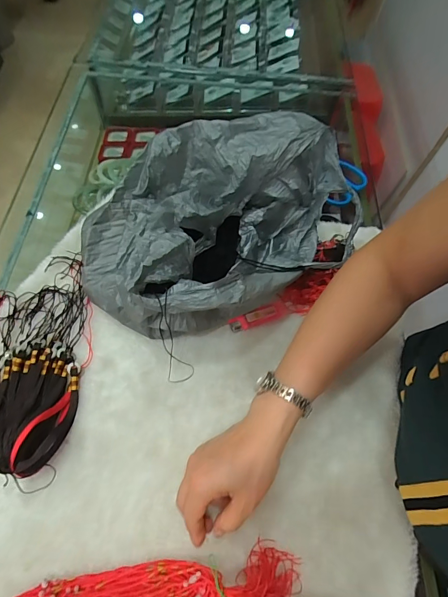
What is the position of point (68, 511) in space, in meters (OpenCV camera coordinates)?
(-0.160, 0.219, 0.340)

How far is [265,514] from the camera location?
356mm

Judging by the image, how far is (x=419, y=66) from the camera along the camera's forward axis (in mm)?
1059

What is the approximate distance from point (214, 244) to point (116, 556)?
1.157 feet

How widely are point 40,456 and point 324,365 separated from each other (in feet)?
0.986

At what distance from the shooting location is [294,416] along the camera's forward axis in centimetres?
31.2

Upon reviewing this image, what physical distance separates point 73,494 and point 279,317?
0.316 metres

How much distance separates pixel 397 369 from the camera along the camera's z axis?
0.436m

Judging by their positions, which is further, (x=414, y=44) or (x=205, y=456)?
(x=414, y=44)

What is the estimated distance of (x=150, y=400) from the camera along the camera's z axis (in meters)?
0.403

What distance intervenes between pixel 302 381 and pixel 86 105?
0.788 m

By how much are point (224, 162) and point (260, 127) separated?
57 mm

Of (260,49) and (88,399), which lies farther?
(260,49)

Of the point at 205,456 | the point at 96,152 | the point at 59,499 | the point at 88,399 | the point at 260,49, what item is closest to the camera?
the point at 205,456

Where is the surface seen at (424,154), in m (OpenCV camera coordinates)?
(0.787, -0.561, 1.373)

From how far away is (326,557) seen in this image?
0.340 metres

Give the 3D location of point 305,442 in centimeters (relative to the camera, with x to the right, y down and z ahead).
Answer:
(9.5, 16.6, 38.9)

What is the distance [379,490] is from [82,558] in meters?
0.317

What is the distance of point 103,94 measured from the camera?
0.760 m

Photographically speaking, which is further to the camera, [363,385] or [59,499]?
[363,385]

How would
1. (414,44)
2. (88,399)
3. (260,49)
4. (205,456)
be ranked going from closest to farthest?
(205,456)
(88,399)
(260,49)
(414,44)

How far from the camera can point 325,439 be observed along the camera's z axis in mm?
392

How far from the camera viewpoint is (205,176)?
435 millimetres
